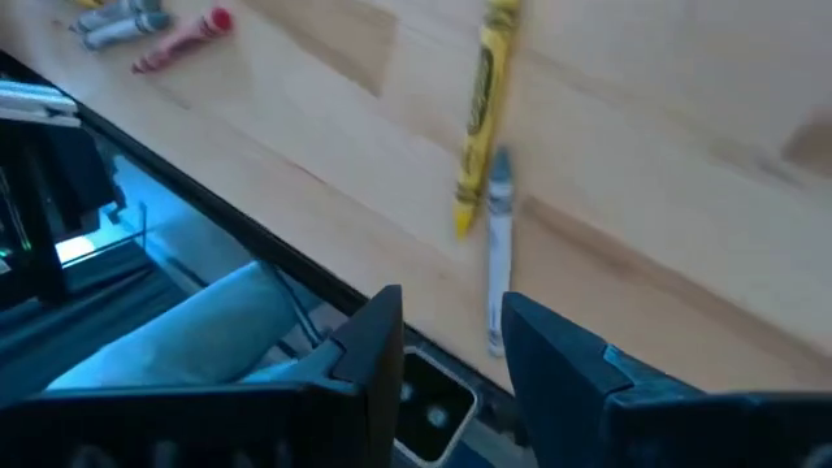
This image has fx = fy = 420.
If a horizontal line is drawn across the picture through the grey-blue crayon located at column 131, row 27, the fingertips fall below it.
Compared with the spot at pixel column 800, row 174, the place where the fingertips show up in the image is lower.
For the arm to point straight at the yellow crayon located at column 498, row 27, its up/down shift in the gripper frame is 0.07 m up.
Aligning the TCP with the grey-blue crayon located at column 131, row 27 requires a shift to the left.
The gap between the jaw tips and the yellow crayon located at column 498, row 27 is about 0.09 m.
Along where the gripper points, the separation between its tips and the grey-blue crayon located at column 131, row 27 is 0.15 m.
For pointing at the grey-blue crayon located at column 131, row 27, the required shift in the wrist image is up.
